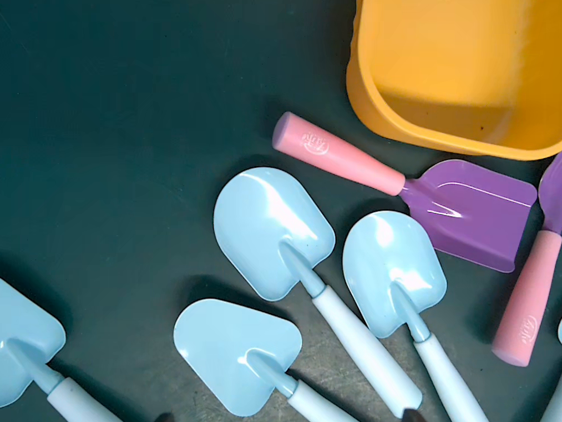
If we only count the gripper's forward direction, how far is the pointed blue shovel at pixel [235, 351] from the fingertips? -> 12.5 cm
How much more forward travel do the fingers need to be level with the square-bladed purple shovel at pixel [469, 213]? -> 18.7 cm
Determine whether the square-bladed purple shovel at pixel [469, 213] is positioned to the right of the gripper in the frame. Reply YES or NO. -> YES
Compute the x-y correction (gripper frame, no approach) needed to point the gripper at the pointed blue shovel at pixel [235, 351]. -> left 3.8 cm and down 12.3 cm
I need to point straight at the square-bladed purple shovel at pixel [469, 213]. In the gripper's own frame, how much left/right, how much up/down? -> right 13.8 cm and down 5.4 cm
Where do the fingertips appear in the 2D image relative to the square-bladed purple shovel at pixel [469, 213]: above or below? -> below
